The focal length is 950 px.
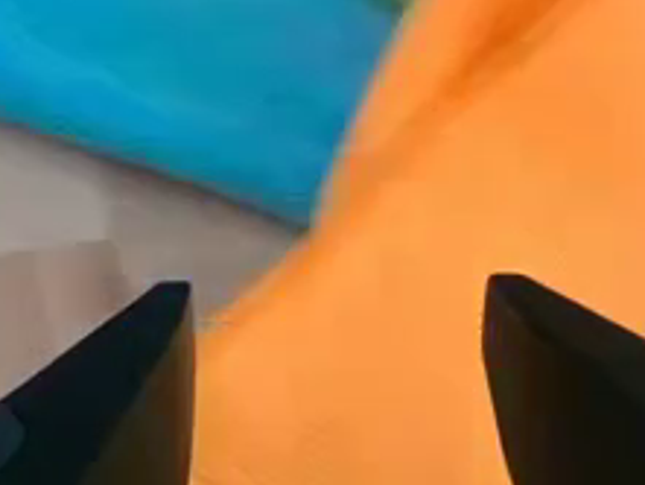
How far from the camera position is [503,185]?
208 mm

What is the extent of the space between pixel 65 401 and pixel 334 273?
128mm

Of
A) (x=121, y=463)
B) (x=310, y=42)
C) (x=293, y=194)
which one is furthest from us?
(x=310, y=42)

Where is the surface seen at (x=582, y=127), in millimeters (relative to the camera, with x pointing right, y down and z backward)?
(57, -26, -211)

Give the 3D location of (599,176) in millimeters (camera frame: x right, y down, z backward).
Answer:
(61, -15, -213)

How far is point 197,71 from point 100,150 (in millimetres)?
34

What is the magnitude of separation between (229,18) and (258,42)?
1.1 cm

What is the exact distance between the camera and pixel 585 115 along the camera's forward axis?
0.693ft

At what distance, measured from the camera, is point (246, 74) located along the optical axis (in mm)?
243

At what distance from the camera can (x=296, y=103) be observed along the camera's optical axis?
9.58 inches

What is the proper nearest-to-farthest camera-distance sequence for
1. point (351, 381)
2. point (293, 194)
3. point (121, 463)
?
point (121, 463) < point (351, 381) < point (293, 194)

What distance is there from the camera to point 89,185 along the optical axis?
0.217 m

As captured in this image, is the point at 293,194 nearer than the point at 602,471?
No

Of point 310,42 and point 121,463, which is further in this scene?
point 310,42

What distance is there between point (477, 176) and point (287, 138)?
5.2cm

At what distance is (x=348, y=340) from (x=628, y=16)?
0.310 ft

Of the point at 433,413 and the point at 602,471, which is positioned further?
the point at 433,413

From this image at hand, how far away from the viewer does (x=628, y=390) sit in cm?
7.8

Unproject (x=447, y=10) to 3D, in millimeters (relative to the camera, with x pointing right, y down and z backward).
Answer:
(27, -52, -209)

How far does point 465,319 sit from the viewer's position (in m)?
0.205

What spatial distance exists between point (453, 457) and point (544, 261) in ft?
0.152

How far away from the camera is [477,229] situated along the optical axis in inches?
8.13

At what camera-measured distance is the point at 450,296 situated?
0.204m
